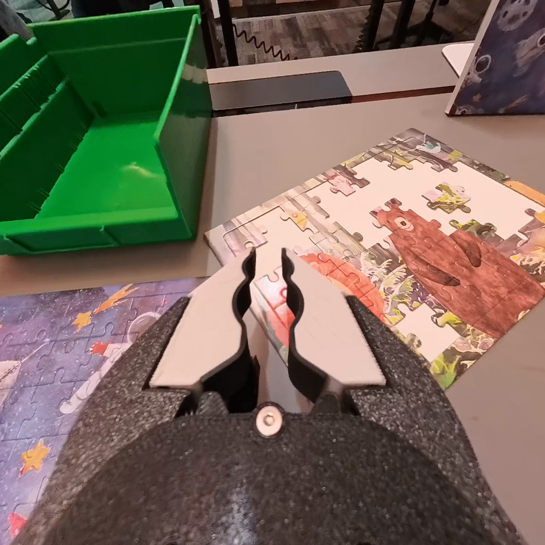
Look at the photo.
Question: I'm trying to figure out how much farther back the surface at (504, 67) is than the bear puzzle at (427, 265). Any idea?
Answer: 69 mm.

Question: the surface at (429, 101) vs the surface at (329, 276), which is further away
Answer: The surface at (429, 101).

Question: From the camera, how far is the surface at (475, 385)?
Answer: 150 mm.

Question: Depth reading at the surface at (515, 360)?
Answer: 156 mm.

